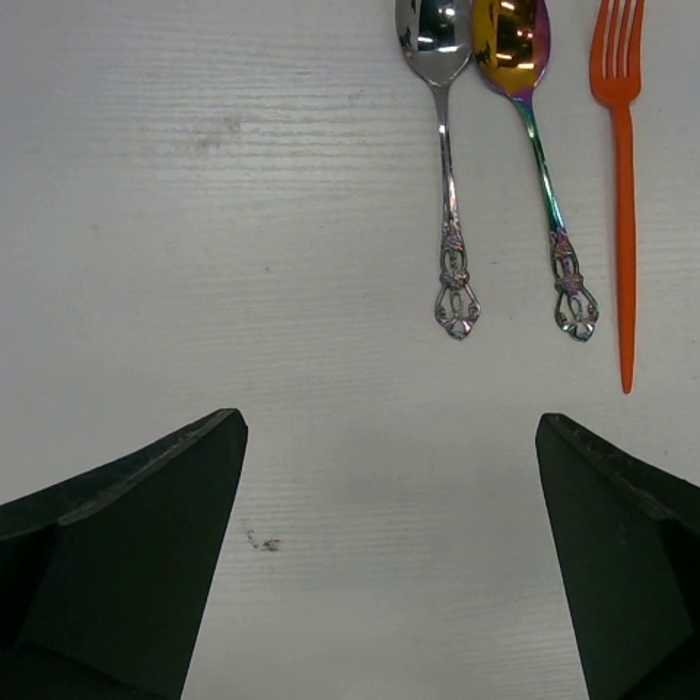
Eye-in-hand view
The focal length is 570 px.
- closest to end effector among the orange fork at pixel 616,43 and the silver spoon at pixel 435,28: The silver spoon.
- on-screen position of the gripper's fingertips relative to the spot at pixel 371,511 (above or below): Above.
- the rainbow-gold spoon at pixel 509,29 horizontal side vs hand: Right.
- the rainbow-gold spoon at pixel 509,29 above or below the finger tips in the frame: Above.
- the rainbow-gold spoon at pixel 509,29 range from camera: 22.8 cm.
